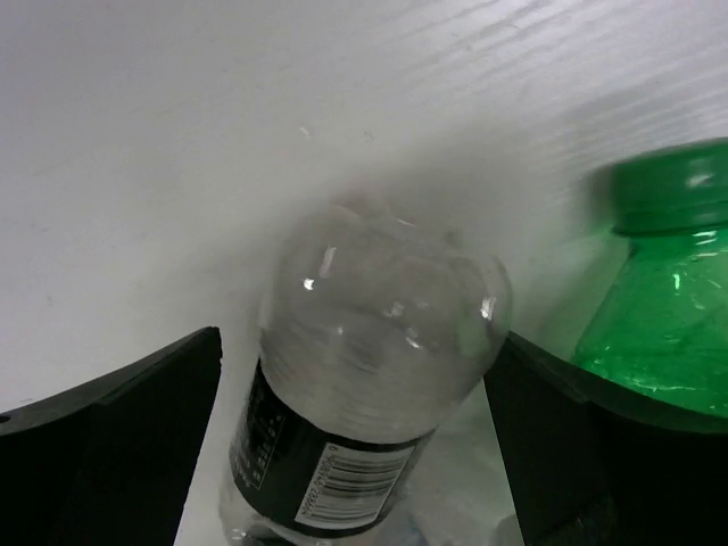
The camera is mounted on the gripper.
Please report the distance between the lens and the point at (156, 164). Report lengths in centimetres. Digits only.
16.1
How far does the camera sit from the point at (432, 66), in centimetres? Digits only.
12.9
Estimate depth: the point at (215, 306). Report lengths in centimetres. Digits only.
17.6
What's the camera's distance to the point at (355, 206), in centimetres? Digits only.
14.9
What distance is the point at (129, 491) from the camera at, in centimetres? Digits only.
9.1
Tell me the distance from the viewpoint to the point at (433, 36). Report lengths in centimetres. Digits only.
12.6
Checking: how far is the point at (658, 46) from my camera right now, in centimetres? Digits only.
11.5
